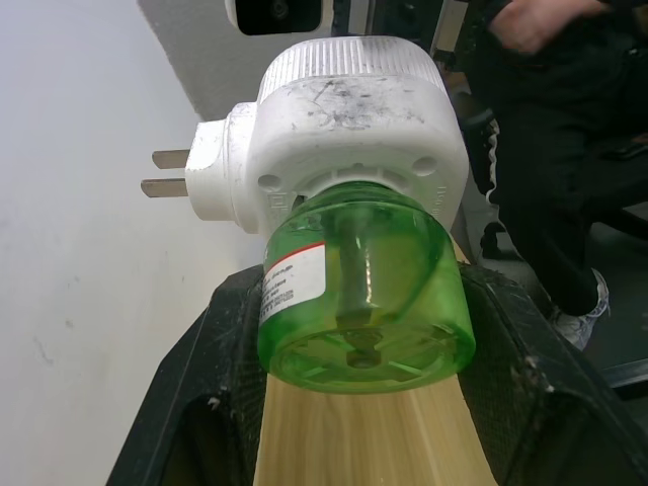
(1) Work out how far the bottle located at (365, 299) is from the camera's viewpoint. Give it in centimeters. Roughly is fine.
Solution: about 6cm
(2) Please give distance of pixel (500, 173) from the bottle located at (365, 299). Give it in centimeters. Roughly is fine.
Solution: about 91cm
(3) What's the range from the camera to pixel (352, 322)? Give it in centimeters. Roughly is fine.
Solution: about 6cm
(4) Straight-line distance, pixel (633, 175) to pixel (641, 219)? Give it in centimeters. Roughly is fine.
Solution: about 19cm
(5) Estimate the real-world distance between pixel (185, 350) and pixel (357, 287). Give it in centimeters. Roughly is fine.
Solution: about 3cm
